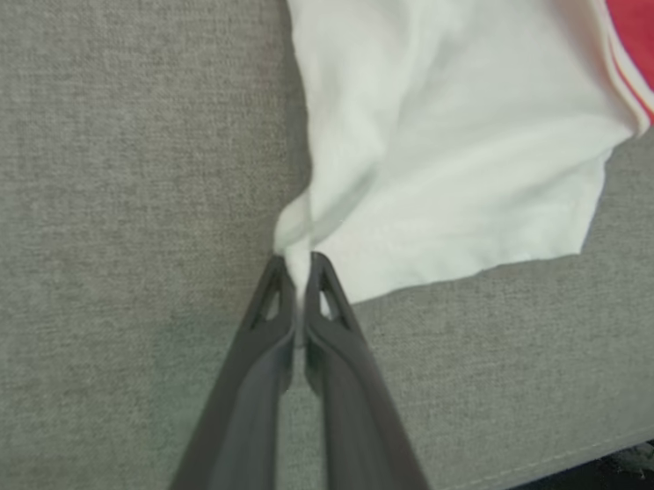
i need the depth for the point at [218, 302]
roughly 11.3 centimeters
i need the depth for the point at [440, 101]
roughly 13.1 centimeters
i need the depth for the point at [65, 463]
roughly 10.0 centimeters
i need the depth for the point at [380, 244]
roughly 12.3 centimeters
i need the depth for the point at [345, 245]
roughly 11.9 centimeters
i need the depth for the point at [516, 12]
roughly 13.9 centimeters
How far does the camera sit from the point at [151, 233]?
roughly 10.8 centimeters
